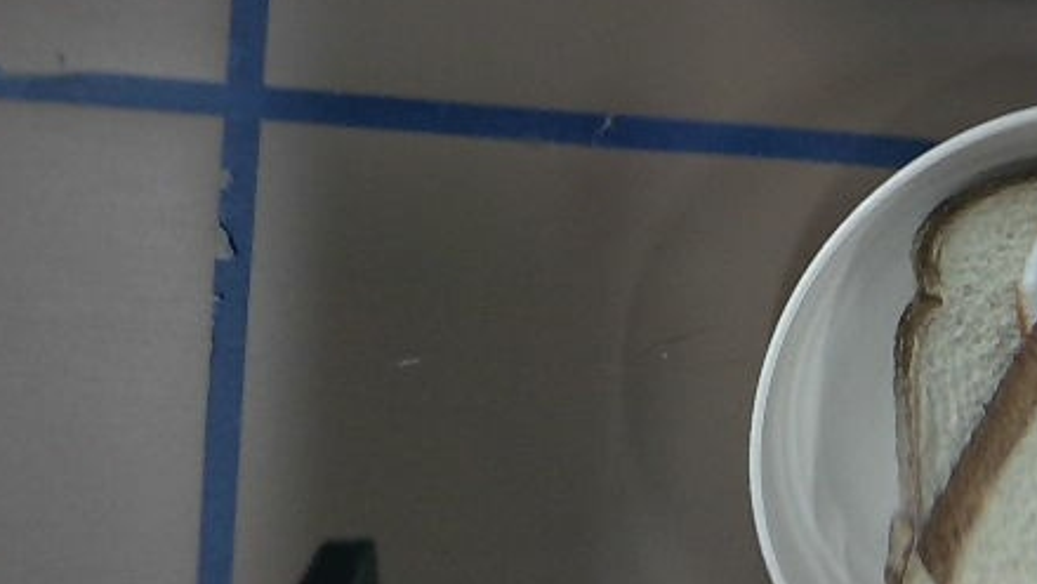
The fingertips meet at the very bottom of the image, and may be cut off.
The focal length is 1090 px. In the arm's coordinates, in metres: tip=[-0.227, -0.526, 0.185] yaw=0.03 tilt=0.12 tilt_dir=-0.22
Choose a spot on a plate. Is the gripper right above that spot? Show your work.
Plate: pixel (811, 479)
Spot straight below the gripper: (595, 293)
Gap right in the image ≈ 0.063 m
Gap up in the image ≈ -0.059 m
Image right, in the arm's axes = (cos(yaw), sin(yaw)) = (cos(0.03), sin(0.03)) = (1.000, 0.030)
Image up, in the arm's axes = (-sin(yaw), cos(yaw)) = (-0.030, 1.000)
Move = gap right · image right + gap up · image up = 0.063 · (1.000, 0.030) + (-0.059) · (-0.030, 1.000) = (0.065, -0.057) m
Goal = tip + move = (-0.227, -0.526) + (0.065, -0.057) = (-0.162, -0.583) m
Length of the move = √(0.065² + (-0.057)²) = 0.086 m
Lined up (within 0.02 m)? 0.086 ≥ 0.02, so no
